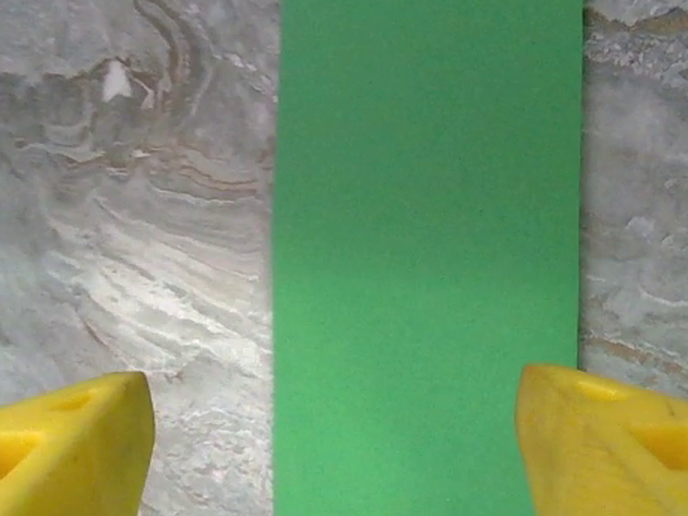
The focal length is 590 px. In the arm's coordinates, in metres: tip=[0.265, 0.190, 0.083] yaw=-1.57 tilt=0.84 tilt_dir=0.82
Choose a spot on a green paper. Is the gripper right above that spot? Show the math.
Green paper: pixel (427, 180)
Where the gripper would land: (508, 332)
Gap right in the picture ≈ -0.021 m
Gap up in the picture ≈ 0.040 m
Picture right, in the arm's axes = (cos(yaw), sin(yaw)) = (cos(-1.57), sin(-1.57)) = (0.001, -1.000)
Picture up, in the arm's axes = (-sin(yaw), cos(yaw)) = (1.000, 0.001)
Move = gap right × picture right + gap up × picture up = -0.021 × (0.001, -1.000) + 0.040 × (1.000, 0.001) = (0.040, 0.021) m
Goal = tip + move = (0.265, 0.190) + (0.040, 0.021) = (0.305, 0.211) m
Length of the move = √(0.040² + 0.021²) = 0.045 m
Lined up (within 0.02 m)? 0.045 ≥ 0.02, so no
